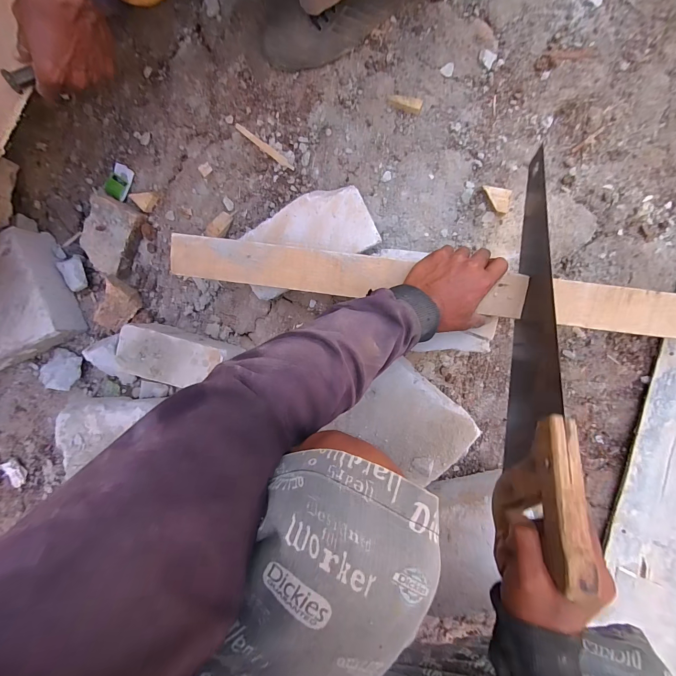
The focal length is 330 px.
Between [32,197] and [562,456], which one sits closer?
[562,456]

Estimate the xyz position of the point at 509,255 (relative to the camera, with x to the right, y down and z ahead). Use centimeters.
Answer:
(26.3, -12.6, 50.3)

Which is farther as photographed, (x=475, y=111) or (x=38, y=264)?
(x=38, y=264)

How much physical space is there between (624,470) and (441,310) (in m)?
0.432

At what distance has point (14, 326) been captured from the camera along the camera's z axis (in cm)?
57.5

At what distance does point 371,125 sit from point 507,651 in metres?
0.647

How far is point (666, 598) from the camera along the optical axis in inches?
19.20

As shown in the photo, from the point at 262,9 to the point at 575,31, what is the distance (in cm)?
46.4

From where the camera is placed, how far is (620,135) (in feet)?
1.569

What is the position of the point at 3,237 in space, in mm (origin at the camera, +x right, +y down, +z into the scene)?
(-570, -172, 561)

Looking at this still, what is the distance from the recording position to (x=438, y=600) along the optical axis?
49.1cm

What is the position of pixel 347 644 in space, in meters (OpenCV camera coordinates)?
(0.004, 0.139, 0.149)

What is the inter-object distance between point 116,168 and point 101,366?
354 mm

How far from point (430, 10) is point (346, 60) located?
14.0 centimetres

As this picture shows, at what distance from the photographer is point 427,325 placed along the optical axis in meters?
0.363

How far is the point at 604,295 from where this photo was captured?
1.303 ft

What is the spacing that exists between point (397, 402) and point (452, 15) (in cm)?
57.5

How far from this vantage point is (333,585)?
14.7cm

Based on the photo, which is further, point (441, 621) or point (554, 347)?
point (441, 621)

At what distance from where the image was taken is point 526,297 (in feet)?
1.329

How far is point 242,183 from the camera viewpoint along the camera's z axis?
54.6cm

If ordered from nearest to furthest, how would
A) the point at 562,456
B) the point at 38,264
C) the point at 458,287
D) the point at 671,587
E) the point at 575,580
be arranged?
the point at 575,580 < the point at 562,456 < the point at 458,287 < the point at 671,587 < the point at 38,264

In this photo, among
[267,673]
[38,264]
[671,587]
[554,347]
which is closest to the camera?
[267,673]
